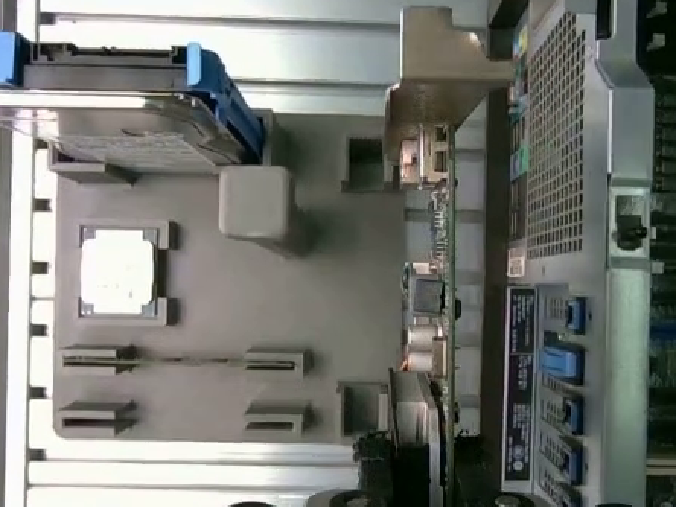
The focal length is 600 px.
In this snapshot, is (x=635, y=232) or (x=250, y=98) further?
(x=250, y=98)

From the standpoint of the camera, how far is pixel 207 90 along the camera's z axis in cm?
23.3

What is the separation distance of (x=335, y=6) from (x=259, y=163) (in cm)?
12.1

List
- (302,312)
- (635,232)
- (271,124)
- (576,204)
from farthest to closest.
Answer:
(302,312), (271,124), (576,204), (635,232)

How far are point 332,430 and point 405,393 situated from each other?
224 millimetres

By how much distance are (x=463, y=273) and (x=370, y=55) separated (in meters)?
0.149

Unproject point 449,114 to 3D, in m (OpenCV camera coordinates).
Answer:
(0.025, -0.031, 0.136)

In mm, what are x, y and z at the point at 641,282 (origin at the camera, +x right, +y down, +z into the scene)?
(109, 10, 207)

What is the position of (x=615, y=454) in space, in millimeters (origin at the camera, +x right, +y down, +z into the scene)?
(100, 72, 204)

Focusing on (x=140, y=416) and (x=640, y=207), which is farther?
(x=140, y=416)

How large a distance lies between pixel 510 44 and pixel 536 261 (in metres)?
0.145

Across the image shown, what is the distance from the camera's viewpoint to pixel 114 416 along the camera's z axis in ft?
1.170

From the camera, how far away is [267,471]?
0.374 m

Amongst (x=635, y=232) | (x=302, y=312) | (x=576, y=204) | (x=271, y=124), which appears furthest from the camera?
(x=302, y=312)

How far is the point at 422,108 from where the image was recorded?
13.4 centimetres

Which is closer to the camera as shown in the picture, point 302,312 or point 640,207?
point 640,207

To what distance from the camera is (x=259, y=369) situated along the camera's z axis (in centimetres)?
35.0

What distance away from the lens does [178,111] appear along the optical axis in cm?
24.5

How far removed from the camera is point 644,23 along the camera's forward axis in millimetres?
347

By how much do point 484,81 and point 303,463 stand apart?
30.8 cm

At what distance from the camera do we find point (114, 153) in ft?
1.054

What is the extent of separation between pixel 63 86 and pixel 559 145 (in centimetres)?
20.8

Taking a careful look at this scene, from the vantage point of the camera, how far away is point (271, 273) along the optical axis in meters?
0.375
